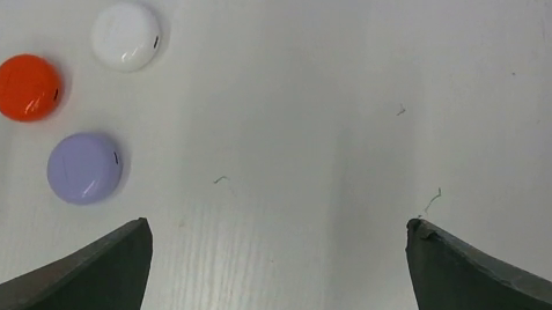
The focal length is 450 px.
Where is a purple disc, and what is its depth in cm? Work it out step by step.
Position in the image: (83, 167)
Edge pixels: (48, 168), (120, 168)
Apparent span = 120 - 48 = 72 px
True span ≈ 5.1 cm
Distance = focal length × true span / apparent span = 450 × 5.1 / 72 = 31.9 cm
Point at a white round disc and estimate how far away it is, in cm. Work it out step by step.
Position in the image: (125, 36)
Edge pixels: (95, 21), (156, 51)
Apparent span = √((156 - 95)² + (51 - 21)²) = 68 px
True span ≈ 4.8 cm
Distance = focal length × true span / apparent span = 450 × 4.8 / 68 = 31.8 cm
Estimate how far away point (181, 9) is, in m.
0.320
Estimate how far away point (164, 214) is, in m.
0.303
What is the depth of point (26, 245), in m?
0.317
